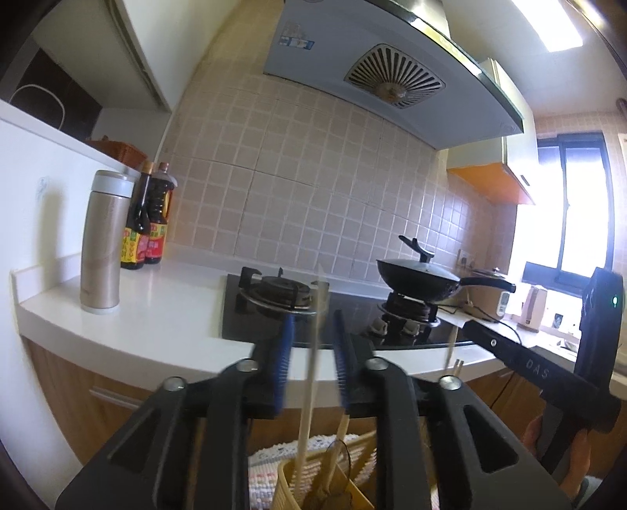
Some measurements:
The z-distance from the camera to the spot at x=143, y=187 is forty-six centimetres.
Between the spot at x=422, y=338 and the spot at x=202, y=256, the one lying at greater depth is the spot at x=202, y=256.
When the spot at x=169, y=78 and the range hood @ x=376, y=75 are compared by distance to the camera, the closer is the spot at x=169, y=78.
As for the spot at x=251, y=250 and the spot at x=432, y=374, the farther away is the spot at x=251, y=250.
